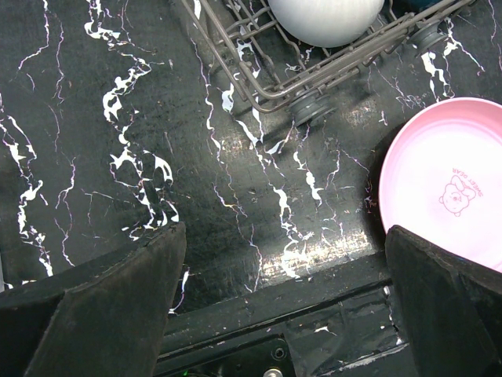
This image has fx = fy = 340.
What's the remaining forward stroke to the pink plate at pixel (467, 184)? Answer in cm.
15.5 cm from the fingertips.
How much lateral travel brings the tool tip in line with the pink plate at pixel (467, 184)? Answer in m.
My estimate is 0.193 m to the right.
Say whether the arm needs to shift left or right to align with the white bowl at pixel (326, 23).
Looks like right.
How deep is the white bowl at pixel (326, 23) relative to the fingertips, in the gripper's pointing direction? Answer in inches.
8.8 in or so.
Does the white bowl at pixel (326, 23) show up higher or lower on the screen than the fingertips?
In the shot, the white bowl at pixel (326, 23) appears higher than the fingertips.
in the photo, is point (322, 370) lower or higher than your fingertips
In the photo, point (322, 370) appears lower than the fingertips.
